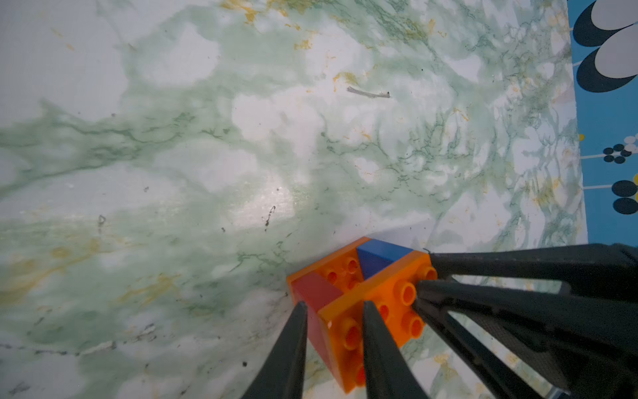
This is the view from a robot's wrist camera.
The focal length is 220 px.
Align with the blue brick: left or right?
Answer:
Right
Estimate the distance between the camera and the blue brick. Say it as you would aloud.
Answer:
Fourteen centimetres
